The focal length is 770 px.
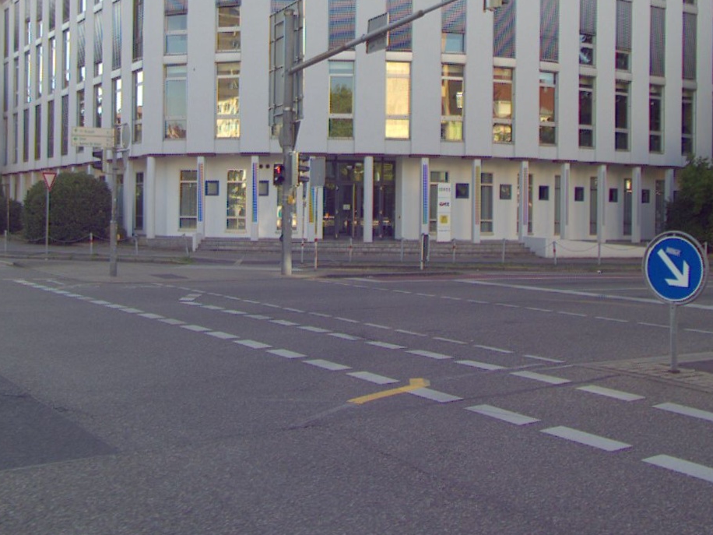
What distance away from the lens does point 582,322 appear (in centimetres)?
1140

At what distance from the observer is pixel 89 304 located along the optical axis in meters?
11.3

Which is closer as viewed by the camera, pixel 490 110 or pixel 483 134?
pixel 483 134

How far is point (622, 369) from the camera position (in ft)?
25.7

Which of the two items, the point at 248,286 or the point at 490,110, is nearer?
the point at 248,286

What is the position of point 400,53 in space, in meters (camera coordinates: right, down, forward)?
(1.78, -8.66, 32.33)

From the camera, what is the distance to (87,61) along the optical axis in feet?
123

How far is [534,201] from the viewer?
122ft

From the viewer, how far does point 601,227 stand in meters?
39.9

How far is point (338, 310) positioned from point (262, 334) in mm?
2868

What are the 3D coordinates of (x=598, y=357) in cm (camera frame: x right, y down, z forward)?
(242, 86, 837)

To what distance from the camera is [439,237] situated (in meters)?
33.5

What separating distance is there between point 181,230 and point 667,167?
27.1m

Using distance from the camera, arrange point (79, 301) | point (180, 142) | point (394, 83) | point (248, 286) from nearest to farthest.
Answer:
point (79, 301), point (248, 286), point (180, 142), point (394, 83)

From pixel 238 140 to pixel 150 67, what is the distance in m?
5.18

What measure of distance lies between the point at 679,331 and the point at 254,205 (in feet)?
80.5

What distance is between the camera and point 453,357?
26.6 ft

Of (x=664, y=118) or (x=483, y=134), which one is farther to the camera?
(x=664, y=118)

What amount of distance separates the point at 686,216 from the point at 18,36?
39.5 metres

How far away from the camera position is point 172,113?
1277 inches

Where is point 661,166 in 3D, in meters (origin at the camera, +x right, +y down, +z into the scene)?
(14.81, -4.88, 40.17)

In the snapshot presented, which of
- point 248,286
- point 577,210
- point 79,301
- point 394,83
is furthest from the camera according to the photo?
point 577,210

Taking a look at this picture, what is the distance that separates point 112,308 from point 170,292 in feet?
8.53
